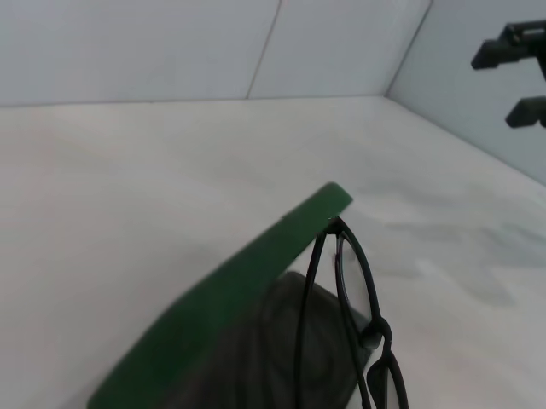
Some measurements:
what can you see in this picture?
a green strip, a dark grey block-like shape, thin black loops, a pale surface, pale walls, dark gripper-like tips

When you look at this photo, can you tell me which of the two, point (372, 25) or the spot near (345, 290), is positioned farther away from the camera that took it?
Point (372, 25).

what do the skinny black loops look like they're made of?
they look like smooth, shiny plastic or coated wire.

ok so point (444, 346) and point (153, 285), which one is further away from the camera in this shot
Point (444, 346).

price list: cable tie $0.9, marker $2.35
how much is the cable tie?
the cable tie costs $0.9.

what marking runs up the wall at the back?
a thin dark seam line

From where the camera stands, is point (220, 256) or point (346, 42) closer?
Point (220, 256).

